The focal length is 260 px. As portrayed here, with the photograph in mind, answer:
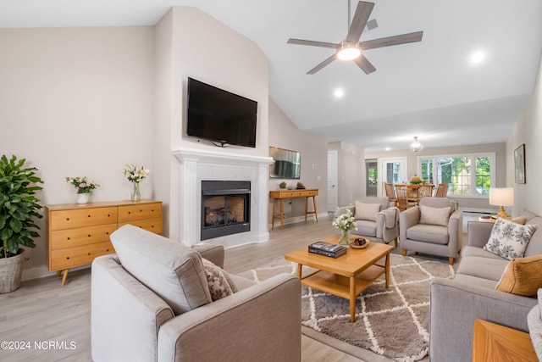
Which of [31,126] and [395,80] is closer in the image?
[31,126]

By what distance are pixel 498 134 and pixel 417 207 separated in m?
4.91

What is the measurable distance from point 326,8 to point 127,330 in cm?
430

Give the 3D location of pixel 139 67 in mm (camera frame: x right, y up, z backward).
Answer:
(-1852, 1596, -3672)

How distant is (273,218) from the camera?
5.71 meters

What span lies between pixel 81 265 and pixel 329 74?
15.5 feet

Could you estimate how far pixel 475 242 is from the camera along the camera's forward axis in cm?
283

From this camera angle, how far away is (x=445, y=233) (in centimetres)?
337

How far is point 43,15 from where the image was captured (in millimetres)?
2732

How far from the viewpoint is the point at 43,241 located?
2.90 meters

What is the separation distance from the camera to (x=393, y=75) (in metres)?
4.41

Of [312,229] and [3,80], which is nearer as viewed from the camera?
[3,80]

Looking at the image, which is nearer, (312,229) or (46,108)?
(46,108)

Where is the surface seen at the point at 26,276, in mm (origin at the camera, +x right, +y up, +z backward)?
(-2611, -1022, -2789)

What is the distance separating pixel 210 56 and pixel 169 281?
12.1 feet

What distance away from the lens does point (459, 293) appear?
4.47ft

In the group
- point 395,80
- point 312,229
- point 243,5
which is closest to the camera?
point 243,5

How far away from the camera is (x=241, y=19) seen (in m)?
3.93

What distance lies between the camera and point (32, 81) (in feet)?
9.37

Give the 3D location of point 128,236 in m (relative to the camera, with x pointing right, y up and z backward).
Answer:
(-0.74, -0.29, -1.35)

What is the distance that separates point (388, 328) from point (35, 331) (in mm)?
2576

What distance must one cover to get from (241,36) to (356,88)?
7.47 feet

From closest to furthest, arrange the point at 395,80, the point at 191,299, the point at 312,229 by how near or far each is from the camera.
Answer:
the point at 191,299 → the point at 395,80 → the point at 312,229
